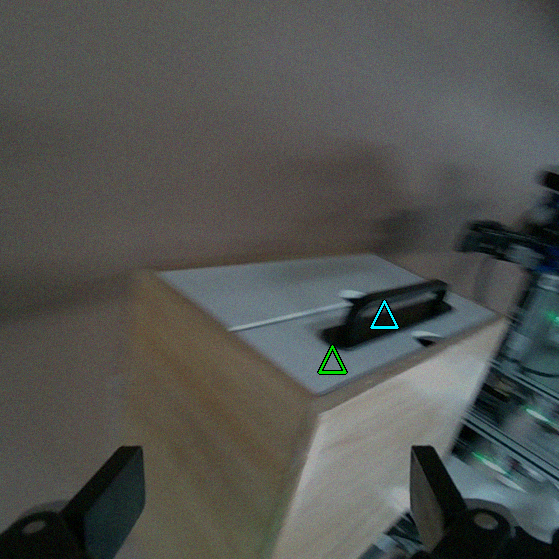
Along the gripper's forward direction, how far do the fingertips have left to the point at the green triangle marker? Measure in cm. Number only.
15.6
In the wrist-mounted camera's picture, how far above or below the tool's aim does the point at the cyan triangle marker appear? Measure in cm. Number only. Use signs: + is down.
-1.7
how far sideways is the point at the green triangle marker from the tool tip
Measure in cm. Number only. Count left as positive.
-2.8
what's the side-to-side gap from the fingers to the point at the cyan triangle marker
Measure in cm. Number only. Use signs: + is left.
-7.7
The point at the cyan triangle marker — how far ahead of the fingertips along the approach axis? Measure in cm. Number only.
22.6
